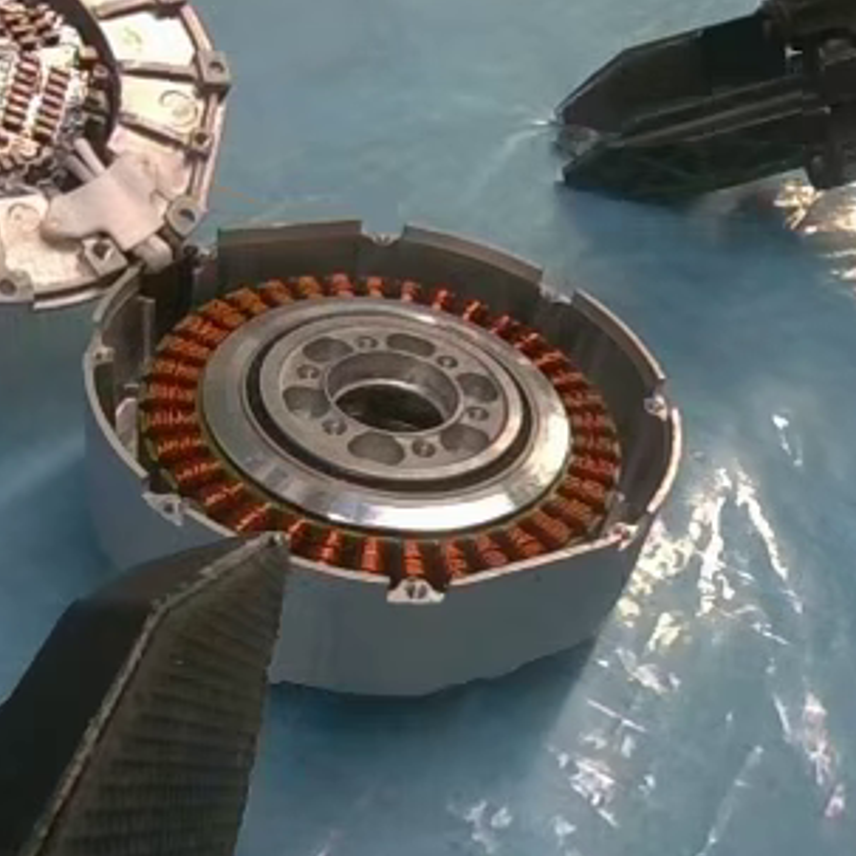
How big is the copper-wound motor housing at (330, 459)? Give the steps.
True span ≈ 9.4 cm
Edge pixels: (88, 459), (676, 459)
Span in the image = 676 - 88 = 588 px
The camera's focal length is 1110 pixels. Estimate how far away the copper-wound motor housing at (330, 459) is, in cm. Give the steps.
Depth = focal length × true span / span in the image = 1110 × 9.4 / 588 = 17.7 cm
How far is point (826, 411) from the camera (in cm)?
28.3
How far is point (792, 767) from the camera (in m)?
0.192
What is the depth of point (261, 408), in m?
0.179
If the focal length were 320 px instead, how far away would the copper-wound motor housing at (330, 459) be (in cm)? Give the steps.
Depth = focal length × true span / span in the image = 320 × 9.4 / 588 = 5.1 cm
